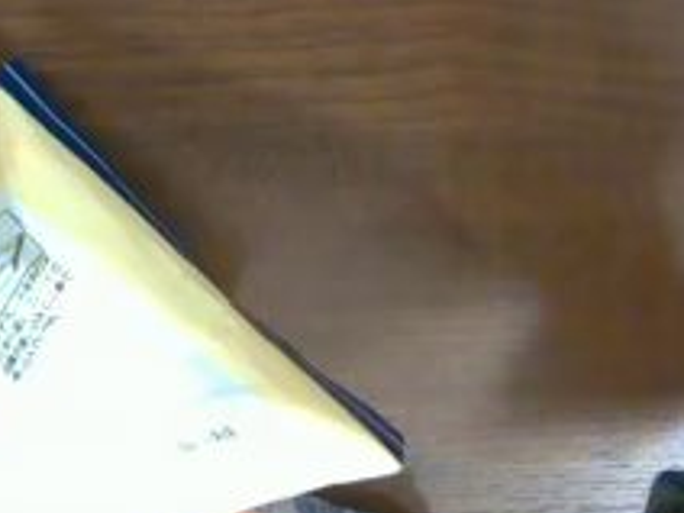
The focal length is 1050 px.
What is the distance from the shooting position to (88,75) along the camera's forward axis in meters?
0.27

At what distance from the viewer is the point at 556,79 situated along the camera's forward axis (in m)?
0.31

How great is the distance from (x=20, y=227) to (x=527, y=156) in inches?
5.78

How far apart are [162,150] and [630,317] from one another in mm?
146

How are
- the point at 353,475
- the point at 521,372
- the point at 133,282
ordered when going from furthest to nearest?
the point at 521,372 → the point at 353,475 → the point at 133,282

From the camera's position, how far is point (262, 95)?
0.29 m

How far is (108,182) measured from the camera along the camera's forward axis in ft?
0.82

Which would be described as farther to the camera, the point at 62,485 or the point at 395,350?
the point at 395,350

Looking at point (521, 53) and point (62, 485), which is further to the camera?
point (521, 53)

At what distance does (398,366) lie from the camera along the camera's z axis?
1.029ft

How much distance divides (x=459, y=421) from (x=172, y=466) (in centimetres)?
10.6

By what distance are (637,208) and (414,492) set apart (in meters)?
0.10

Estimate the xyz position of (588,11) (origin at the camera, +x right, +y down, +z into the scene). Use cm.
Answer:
(6.7, -6.9, 30.7)

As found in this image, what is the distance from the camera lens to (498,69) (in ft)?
1.00

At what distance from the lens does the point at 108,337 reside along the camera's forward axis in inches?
9.22

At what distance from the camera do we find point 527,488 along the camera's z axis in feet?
1.09

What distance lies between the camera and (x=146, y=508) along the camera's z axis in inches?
9.41

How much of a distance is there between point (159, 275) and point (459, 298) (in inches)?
4.09

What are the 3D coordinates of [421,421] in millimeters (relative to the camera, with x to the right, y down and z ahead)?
(21, 47, 319)

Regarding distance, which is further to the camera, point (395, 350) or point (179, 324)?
point (395, 350)

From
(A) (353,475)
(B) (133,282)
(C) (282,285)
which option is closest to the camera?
(B) (133,282)

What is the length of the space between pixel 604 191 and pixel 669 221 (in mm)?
22

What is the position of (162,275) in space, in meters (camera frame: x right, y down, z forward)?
(-0.042, 0.005, 0.243)
